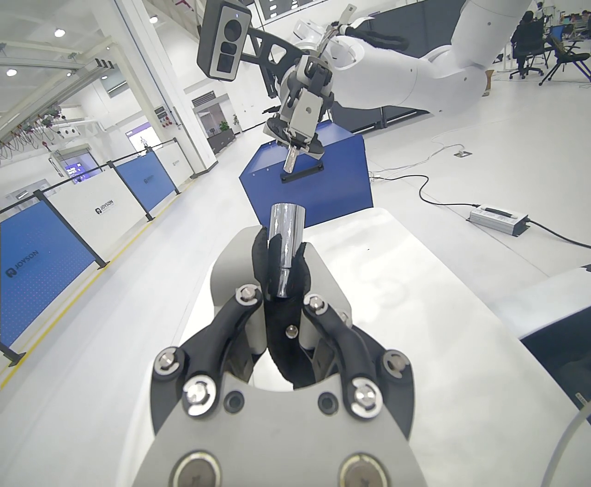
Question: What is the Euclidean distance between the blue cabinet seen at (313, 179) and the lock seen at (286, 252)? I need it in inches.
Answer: 25 in

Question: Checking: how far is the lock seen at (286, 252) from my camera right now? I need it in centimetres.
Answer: 12 cm

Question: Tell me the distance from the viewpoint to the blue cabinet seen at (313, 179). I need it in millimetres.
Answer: 712 mm

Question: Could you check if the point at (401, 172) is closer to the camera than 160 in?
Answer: yes

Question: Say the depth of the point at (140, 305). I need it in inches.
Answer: 73 in

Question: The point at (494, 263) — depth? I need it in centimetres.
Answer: 104 cm

